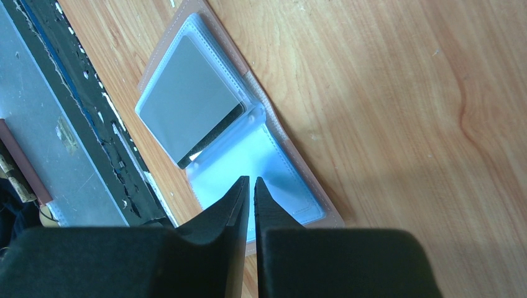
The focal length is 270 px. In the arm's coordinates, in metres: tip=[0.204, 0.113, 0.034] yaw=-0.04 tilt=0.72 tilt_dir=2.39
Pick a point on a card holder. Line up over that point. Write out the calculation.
Card holder: pixel (274, 156)
Spot straight below the gripper: (271, 167)
Error right in the picture ≈ 0.008 m
Error up in the picture ≈ 0.013 m
Picture right, in the arm's axes = (cos(yaw), sin(yaw)) = (cos(-0.04), sin(-0.04)) = (0.999, -0.040)
Picture up, in the arm's axes = (-sin(yaw), cos(yaw)) = (0.040, 0.999)
Move = error right × picture right + error up × picture up = 0.008 × (0.999, -0.040) + 0.013 × (0.040, 0.999) = (0.009, 0.013) m
Goal = tip + move = (0.204, 0.113) + (0.009, 0.013) = (0.213, 0.126) m
Length of the move = √(0.009² + 0.013²) = 0.016 m
Lined up before the move (within 0.02 m)? 0.016 < 0.02, so yes
